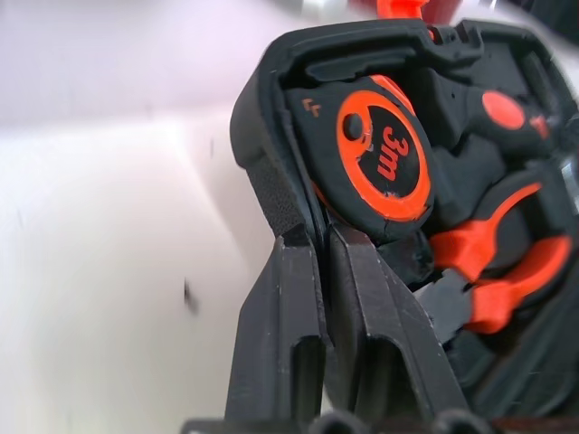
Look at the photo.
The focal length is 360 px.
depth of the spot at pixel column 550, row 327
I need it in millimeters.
116mm.
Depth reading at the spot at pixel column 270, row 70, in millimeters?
90mm.
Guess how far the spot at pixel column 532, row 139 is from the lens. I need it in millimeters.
172mm.
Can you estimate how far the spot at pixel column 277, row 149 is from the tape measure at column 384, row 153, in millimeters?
47mm.
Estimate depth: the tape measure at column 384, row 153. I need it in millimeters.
116mm.
